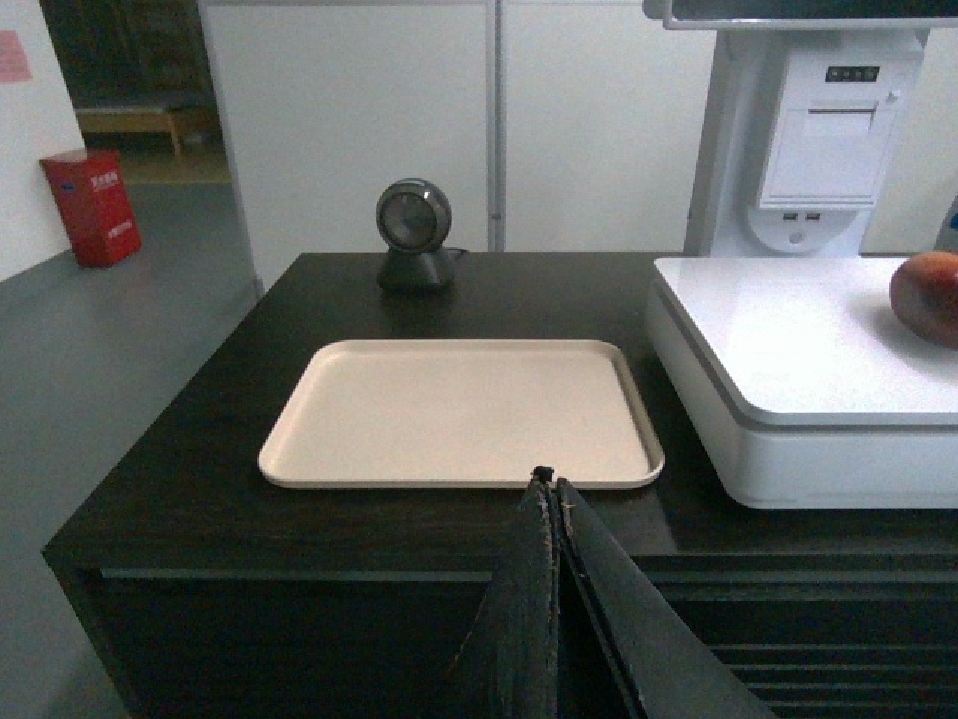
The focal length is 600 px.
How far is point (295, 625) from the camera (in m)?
0.398
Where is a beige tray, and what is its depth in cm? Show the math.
Pixel: (383, 412)
Endpoints: (282, 413), (647, 415)
Apparent span = √((647 − 282)² + (415 − 413)²) = 365 px
Physical span ≈ 30.4 cm
Distance from the camera = focal length × physical span / apparent span = 600 × 30.4 / 365 = 50.0 cm
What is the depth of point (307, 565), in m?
0.385
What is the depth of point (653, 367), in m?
0.579
